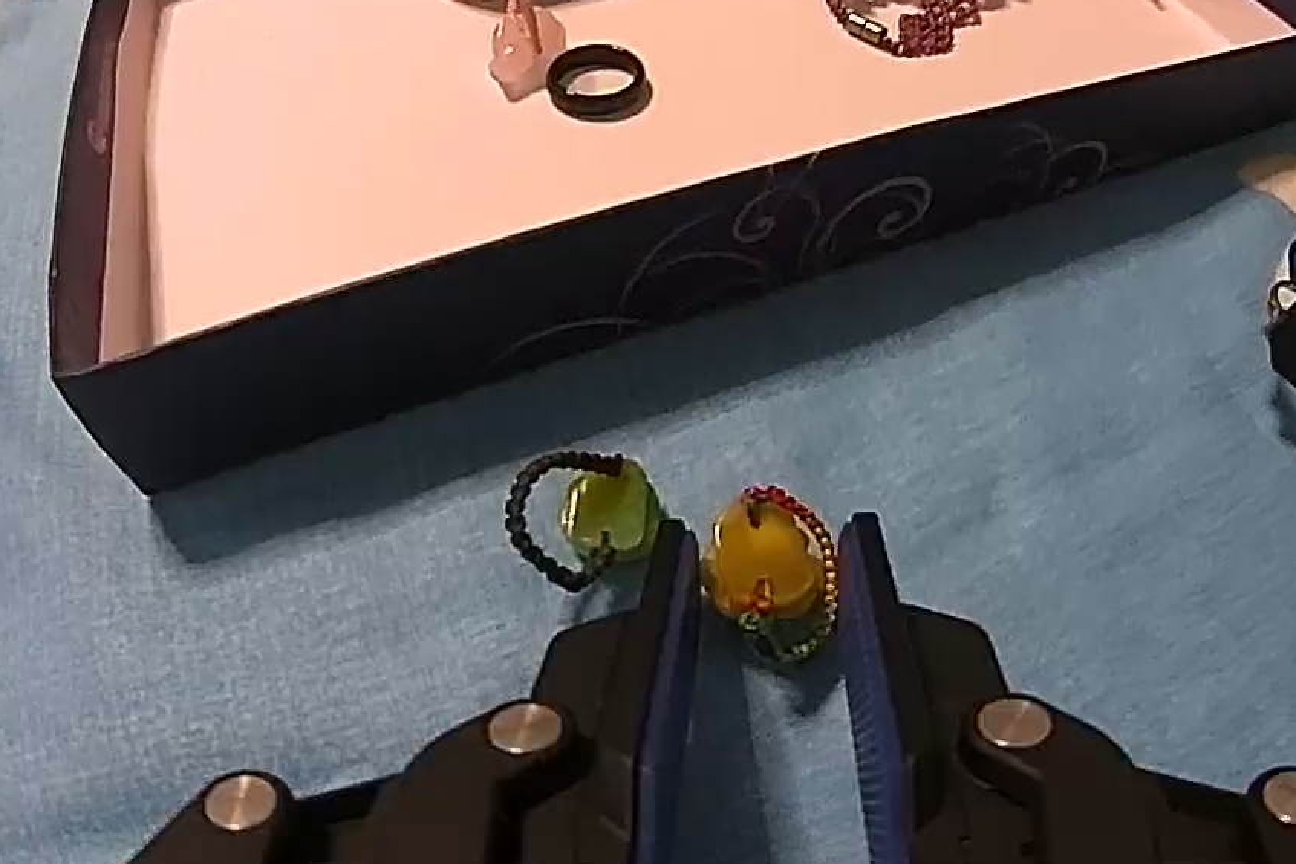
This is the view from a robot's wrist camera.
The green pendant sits 5.1 in from the camera.
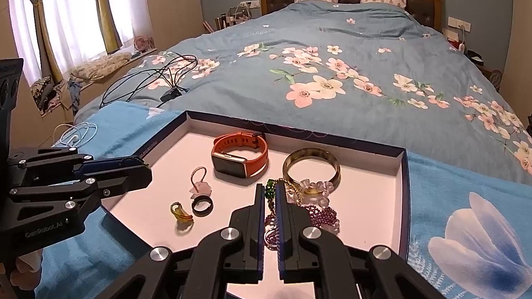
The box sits 7.9 in from the camera.
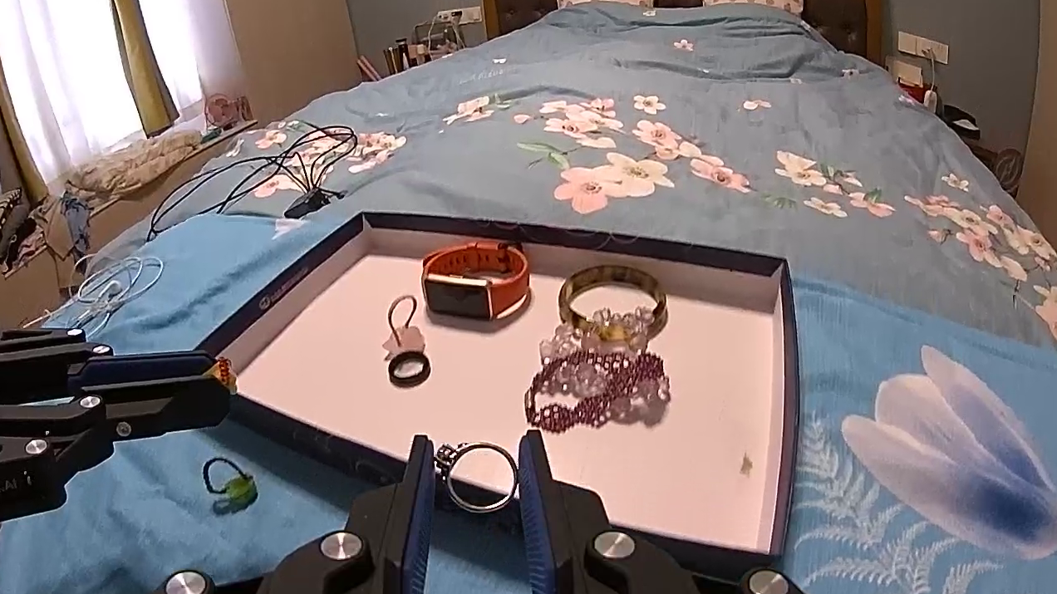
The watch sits 11.5 in from the camera.
